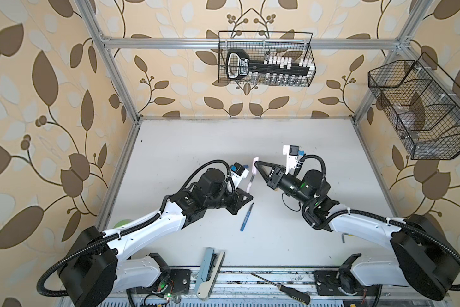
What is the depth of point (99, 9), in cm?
85.4
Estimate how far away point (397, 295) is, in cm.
73.4
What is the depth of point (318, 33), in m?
0.91
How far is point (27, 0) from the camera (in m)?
0.63
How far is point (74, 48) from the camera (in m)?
0.81
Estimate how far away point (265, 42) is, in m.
0.91
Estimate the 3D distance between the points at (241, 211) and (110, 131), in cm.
68.7
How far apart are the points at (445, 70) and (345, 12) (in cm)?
37.7
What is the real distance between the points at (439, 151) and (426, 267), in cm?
38.6
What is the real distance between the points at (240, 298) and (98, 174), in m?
0.72
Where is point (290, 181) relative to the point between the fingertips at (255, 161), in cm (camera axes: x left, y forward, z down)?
-9.8, -6.5, 5.3
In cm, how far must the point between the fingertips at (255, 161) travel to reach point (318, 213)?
24.1
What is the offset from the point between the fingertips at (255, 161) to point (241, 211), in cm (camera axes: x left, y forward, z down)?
3.9, 14.3, 20.8
